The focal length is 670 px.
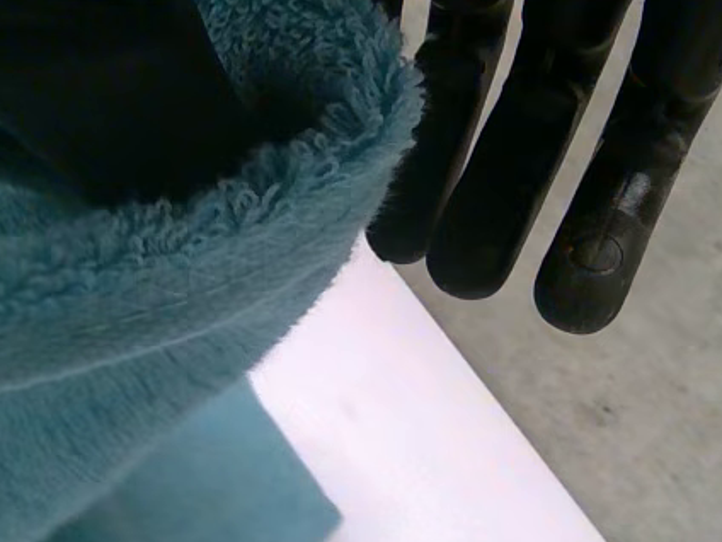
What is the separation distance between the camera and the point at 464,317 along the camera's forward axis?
674 mm

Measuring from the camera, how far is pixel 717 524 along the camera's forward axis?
0.548m

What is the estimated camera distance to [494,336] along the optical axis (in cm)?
65.7

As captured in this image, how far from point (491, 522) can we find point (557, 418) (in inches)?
6.35

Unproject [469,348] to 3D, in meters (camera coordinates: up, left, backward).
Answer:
(-0.078, -0.109, -0.670)

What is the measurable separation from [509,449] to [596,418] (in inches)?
3.41

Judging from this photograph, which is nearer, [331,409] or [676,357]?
[331,409]

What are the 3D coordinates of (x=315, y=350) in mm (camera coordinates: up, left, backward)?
(-61, 34, -509)

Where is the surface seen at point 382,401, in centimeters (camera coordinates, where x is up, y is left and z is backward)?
(-10.2, -1.7, -51.7)

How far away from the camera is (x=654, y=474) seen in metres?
0.576

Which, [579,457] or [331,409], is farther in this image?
[579,457]

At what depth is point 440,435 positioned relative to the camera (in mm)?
537

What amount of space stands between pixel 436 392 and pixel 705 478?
0.240m

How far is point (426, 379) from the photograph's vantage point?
1.928ft

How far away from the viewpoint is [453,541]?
449 mm

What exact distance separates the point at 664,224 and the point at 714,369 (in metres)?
0.131

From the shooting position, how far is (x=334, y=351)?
1.722 feet

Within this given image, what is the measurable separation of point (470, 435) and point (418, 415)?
2.44 inches

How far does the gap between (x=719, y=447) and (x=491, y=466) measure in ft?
0.637

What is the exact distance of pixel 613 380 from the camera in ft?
1.962
